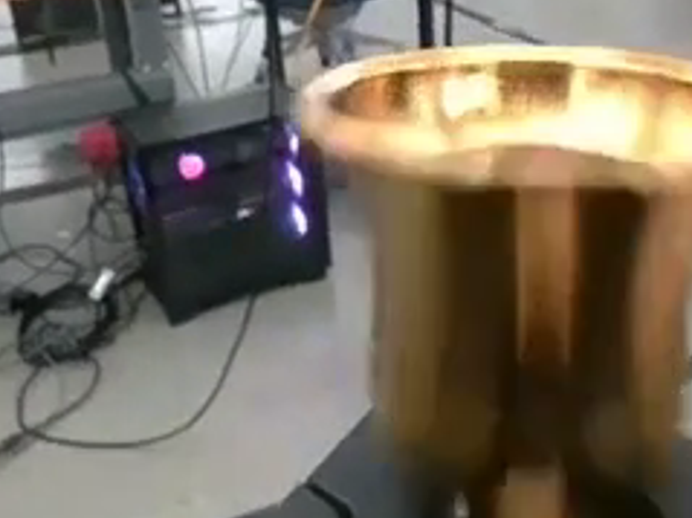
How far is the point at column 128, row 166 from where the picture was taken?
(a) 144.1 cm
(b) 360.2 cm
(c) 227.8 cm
(c) 227.8 cm

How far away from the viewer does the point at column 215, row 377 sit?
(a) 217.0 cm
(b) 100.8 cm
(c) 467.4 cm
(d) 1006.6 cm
(a) 217.0 cm

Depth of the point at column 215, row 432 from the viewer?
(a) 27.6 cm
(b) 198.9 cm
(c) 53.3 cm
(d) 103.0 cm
(b) 198.9 cm

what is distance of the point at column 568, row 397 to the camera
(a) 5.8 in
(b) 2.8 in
(b) 2.8 in

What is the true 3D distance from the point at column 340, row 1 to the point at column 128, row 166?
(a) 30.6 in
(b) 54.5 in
(b) 54.5 in

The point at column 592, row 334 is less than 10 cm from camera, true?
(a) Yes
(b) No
(a) Yes

